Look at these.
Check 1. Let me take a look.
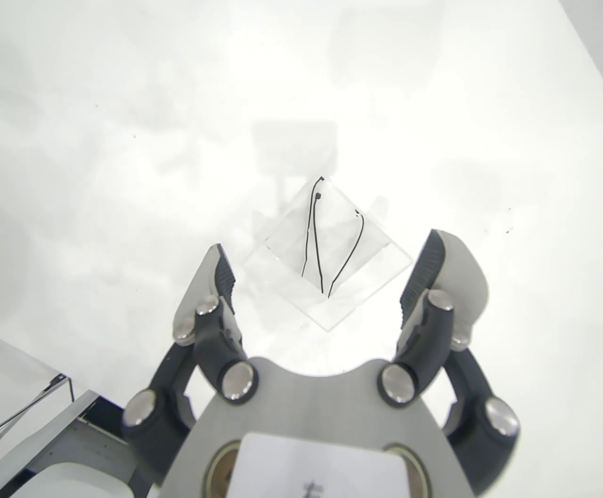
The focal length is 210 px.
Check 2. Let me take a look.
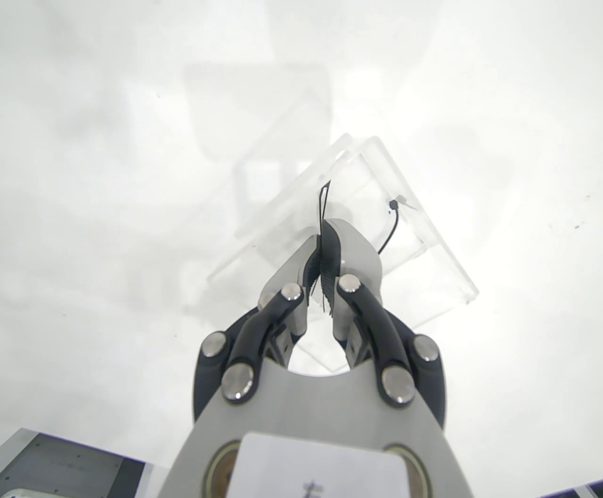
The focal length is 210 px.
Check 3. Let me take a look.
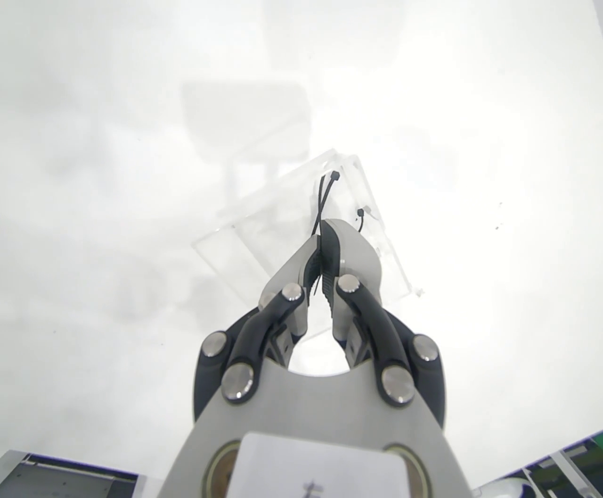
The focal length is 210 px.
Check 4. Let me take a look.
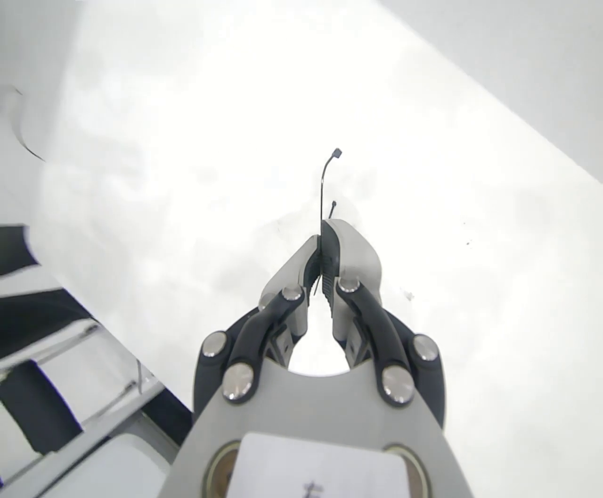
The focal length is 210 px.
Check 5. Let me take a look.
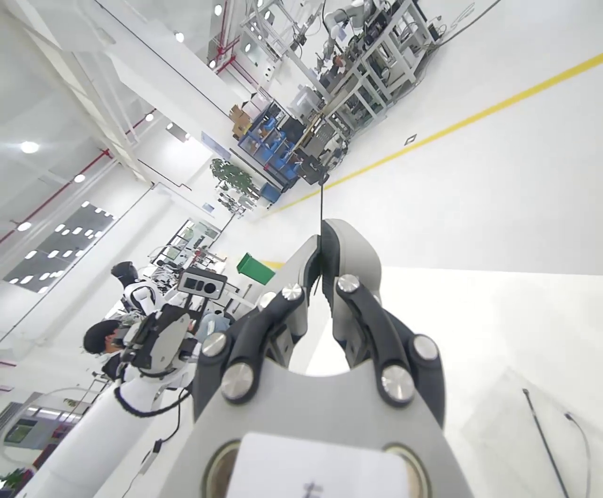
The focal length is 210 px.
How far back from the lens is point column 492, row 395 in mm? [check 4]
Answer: 229
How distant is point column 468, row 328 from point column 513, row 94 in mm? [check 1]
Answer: 174
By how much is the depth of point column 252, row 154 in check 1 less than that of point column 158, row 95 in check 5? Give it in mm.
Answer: 3929
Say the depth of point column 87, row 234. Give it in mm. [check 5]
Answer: 5864
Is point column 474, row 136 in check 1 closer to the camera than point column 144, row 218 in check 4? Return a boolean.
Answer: True
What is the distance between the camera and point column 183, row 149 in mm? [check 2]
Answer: 107
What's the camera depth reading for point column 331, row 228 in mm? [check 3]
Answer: 108
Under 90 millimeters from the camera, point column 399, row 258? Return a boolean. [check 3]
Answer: False
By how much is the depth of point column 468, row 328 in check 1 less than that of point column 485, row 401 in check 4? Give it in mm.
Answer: 160
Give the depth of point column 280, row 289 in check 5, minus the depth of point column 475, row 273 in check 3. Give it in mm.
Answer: -96
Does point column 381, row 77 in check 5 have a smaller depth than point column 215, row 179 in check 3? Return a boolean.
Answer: False
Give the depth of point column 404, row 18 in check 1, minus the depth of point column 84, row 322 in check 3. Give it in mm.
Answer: -26
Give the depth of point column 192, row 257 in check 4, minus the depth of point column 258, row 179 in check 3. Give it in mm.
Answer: 151
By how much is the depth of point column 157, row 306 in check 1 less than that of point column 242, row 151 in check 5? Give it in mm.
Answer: 4660
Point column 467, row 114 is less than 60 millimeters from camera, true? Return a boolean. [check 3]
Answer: False
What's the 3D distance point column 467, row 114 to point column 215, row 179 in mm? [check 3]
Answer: 164
